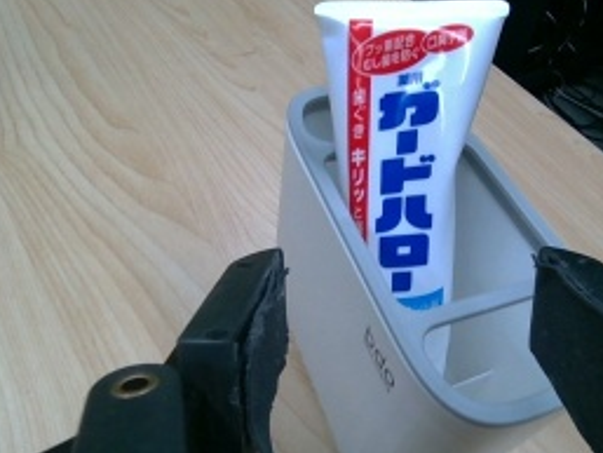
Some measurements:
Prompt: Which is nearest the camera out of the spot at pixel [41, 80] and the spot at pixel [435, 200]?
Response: The spot at pixel [435, 200] is nearer the lens.

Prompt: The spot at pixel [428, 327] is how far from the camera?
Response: Estimated at 14.7 centimeters.

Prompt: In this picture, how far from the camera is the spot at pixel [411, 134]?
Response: The depth is 16.3 centimeters.

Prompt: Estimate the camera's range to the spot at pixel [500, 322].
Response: I'd say 18.1 centimeters.

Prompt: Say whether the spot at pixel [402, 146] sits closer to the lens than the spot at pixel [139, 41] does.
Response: Yes

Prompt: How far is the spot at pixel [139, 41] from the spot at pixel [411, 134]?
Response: Best guess: 33.2 centimeters.

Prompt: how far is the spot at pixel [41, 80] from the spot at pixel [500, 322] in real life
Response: approx 34.7 centimeters

